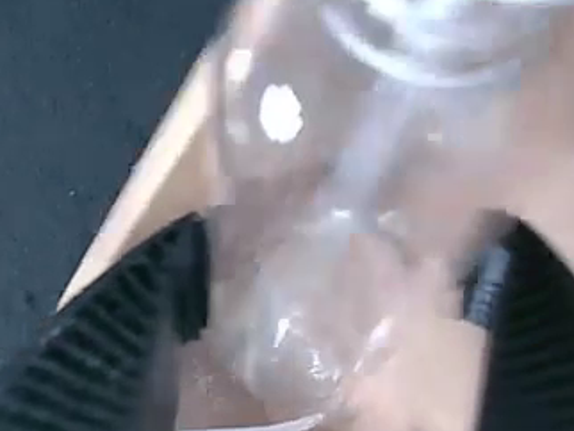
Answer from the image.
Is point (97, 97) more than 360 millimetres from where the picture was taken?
No.
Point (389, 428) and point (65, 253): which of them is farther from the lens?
Point (65, 253).
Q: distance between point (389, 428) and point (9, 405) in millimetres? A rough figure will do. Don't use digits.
One hundred twelve millimetres.
